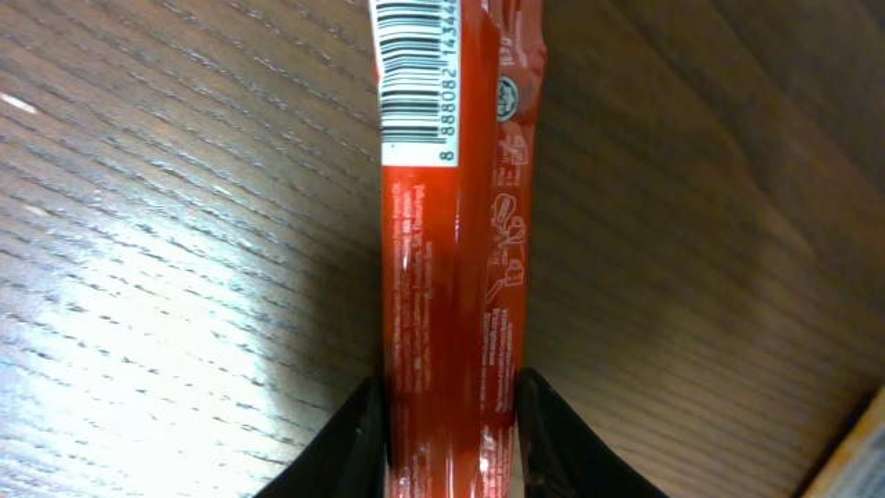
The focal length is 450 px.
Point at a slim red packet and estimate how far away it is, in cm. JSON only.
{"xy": [437, 35], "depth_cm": 7.0}
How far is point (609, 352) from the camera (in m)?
0.106
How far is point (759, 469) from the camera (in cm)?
12.4
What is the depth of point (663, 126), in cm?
9.7
